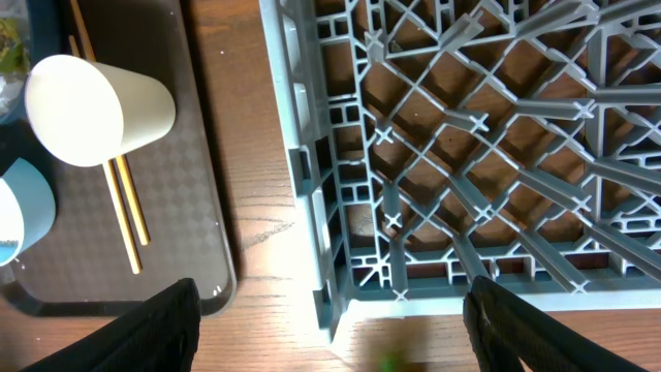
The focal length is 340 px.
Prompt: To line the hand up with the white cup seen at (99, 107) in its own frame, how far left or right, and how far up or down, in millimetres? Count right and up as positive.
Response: -158, 24

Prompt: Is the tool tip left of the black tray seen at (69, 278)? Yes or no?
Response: No.

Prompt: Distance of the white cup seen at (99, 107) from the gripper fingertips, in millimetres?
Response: 225

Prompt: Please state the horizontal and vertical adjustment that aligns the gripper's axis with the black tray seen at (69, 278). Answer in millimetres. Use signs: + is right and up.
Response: -298, -185

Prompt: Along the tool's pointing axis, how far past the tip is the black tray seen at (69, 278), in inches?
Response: 9.0

